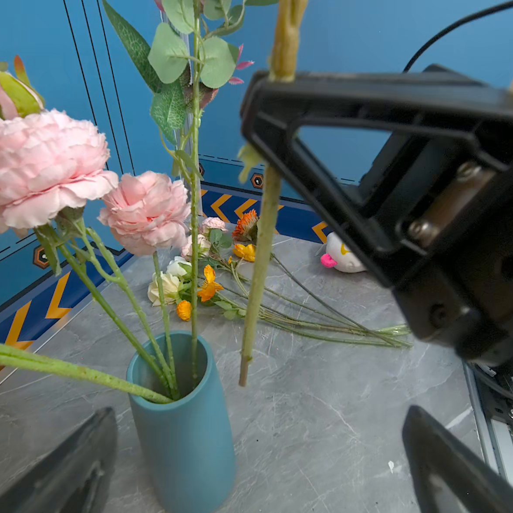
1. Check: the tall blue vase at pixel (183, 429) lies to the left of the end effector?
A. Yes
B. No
A
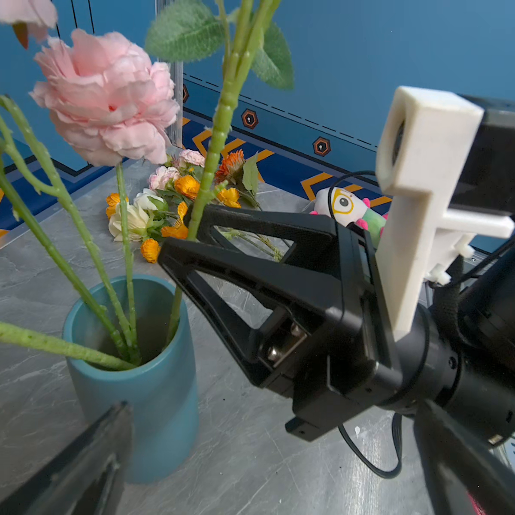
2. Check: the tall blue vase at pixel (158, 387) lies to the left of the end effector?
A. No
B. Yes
B
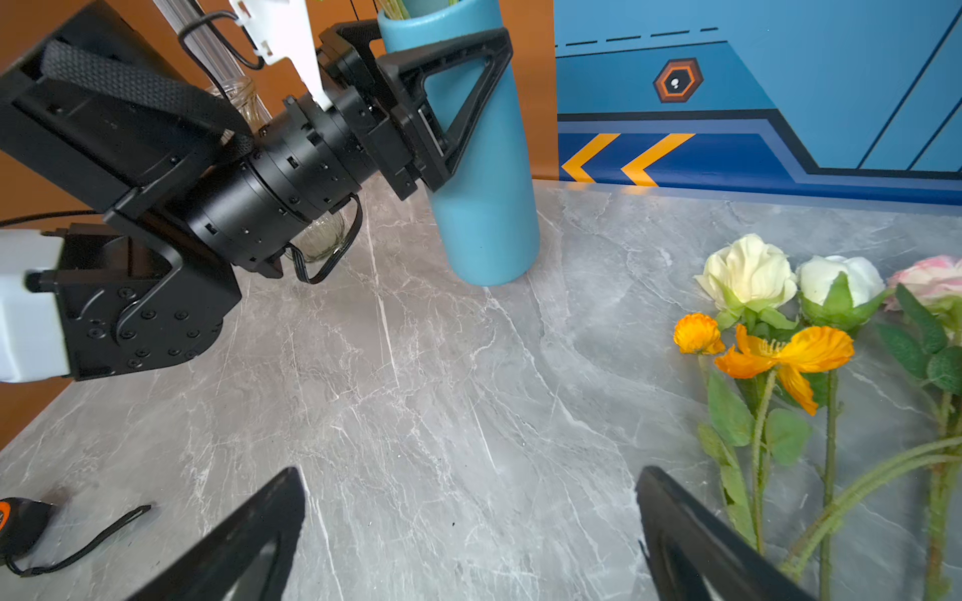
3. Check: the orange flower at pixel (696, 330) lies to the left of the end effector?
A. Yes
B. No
B
